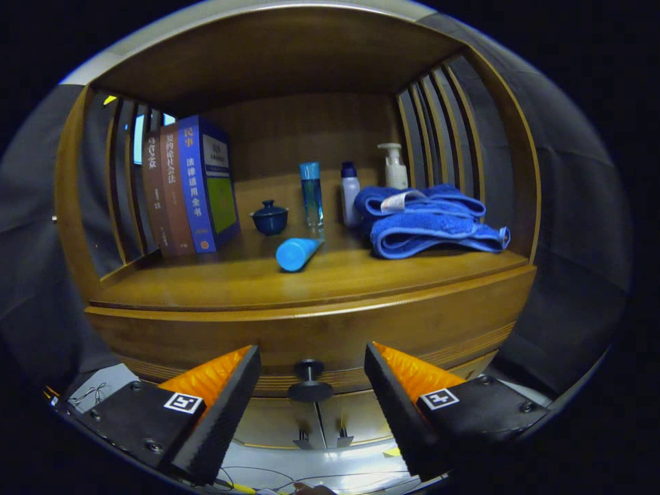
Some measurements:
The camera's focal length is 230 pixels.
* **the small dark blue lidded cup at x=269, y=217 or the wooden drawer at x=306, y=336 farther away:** The small dark blue lidded cup.
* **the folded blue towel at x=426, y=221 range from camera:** 22 cm.
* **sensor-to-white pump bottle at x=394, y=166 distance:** 42 cm.
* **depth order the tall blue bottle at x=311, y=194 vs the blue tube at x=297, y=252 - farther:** The tall blue bottle.
